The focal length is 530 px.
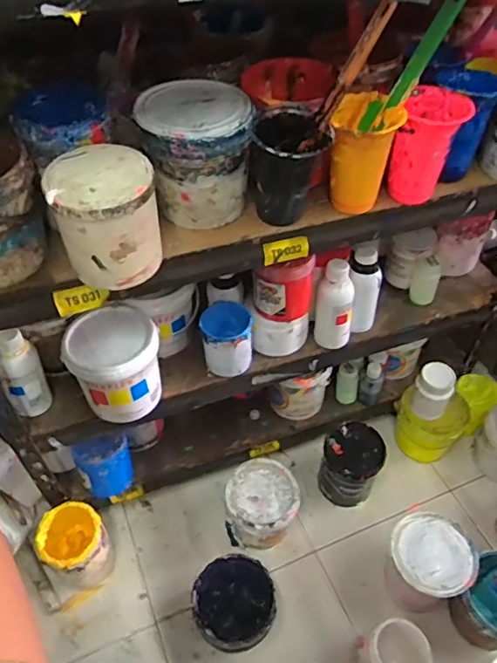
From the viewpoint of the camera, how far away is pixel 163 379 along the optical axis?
802mm

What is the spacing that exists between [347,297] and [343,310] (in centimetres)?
2.1

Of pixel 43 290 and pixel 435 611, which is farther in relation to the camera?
pixel 435 611

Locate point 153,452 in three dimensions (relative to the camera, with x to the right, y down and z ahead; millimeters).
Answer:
(-174, 222, 968)

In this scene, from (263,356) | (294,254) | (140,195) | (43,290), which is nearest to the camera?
(140,195)

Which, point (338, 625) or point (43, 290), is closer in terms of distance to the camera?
point (43, 290)

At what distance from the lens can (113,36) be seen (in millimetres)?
656

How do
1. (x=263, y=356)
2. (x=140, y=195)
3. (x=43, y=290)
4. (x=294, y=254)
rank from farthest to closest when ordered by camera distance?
(x=263, y=356)
(x=294, y=254)
(x=43, y=290)
(x=140, y=195)

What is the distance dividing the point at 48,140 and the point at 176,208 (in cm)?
15.0

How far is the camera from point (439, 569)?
775mm

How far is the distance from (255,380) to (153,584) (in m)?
0.40

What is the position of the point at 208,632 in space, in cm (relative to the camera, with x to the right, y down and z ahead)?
(-5.6, 42.2, 74.0)

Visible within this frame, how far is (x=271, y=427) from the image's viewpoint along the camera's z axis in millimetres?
1010

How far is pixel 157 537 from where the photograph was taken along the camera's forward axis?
0.96 meters

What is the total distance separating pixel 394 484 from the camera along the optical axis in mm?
998

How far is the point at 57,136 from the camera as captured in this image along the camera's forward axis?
20.76 inches

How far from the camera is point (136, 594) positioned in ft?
2.94

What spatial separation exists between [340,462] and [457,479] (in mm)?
261

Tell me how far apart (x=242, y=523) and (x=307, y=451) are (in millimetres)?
253

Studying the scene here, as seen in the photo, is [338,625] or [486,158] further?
[338,625]

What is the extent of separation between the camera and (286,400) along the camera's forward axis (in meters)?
0.99

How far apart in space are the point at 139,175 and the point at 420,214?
36.7 centimetres

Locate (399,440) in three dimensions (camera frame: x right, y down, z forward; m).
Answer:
(0.298, 0.214, 1.037)
